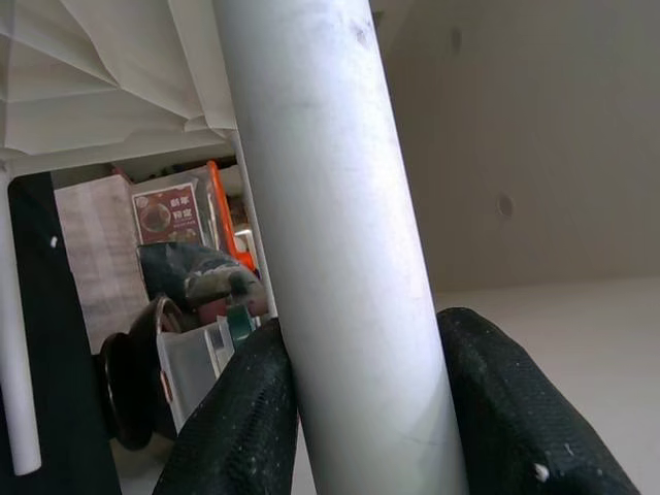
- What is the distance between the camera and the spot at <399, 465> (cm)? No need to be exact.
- 7 cm or so.
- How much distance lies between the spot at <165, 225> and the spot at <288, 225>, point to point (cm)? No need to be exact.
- Close to 103 cm.
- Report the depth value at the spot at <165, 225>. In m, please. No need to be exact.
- 1.02 m from the camera.
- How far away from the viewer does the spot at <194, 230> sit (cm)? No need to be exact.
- Roughly 103 cm from the viewpoint.
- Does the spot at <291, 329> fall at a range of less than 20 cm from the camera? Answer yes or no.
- yes
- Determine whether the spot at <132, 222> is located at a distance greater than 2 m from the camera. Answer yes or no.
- no
